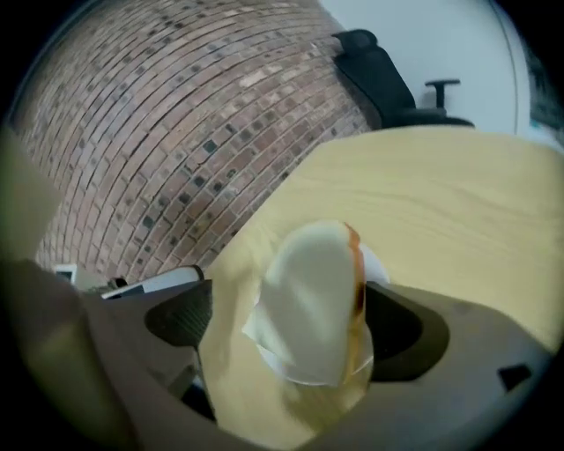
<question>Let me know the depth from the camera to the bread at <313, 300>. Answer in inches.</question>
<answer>4.3 inches.</answer>
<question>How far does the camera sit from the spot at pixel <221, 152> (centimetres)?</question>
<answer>44.4 centimetres.</answer>
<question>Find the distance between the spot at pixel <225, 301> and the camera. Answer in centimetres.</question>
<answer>22.1 centimetres.</answer>
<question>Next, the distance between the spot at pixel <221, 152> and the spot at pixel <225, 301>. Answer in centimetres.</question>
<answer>48.7 centimetres.</answer>
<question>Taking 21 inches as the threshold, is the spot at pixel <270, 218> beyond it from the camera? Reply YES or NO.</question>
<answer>NO.</answer>
